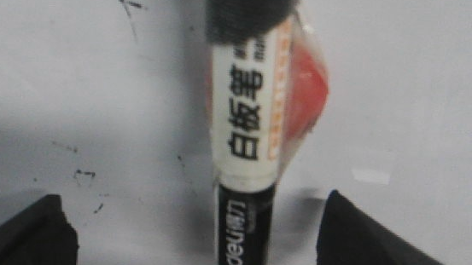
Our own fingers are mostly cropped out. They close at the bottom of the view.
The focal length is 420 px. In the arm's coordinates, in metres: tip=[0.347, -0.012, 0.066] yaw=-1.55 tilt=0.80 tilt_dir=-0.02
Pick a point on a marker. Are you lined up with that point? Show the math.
Marker: at (250, 160)
Spot straight below the gripper: (192, 264)
Offset right in the picture ≈ 0.008 m
Offset up in the picture ≈ 0.013 m
Picture right, in the arm's axes = (cos(yaw), sin(yaw)) = (cos(-1.55), sin(-1.55)) = (0.021, -1.000)
Picture up, in the arm's axes = (-sin(yaw), cos(yaw)) = (1.000, 0.021)
Move = offset right × picture right + offset up × picture up = 0.008 × (0.021, -1.000) + 0.013 × (1.000, 0.021) = (0.013, -0.008) m
Target = tip + move = (0.347, -0.012) + (0.013, -0.008) = (0.360, -0.020) m
Length of the move = √(0.013² + (-0.008)²) = 0.015 m
Lined up (within 0.02 m)? 0.015 < 0.02, so yes
